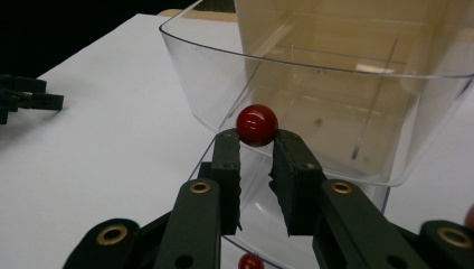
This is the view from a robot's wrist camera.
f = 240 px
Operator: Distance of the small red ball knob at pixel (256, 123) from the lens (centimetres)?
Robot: 10.1
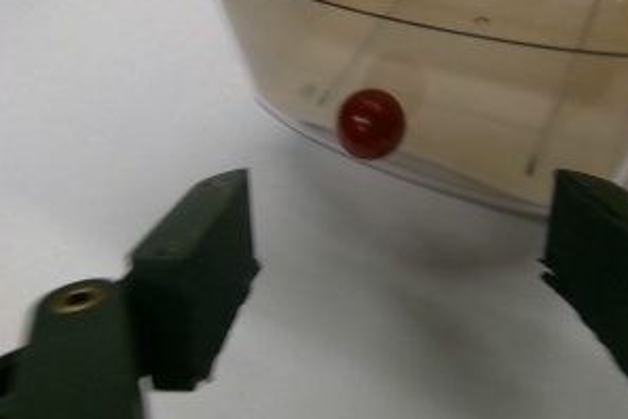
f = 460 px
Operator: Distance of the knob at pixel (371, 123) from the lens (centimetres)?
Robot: 11.7
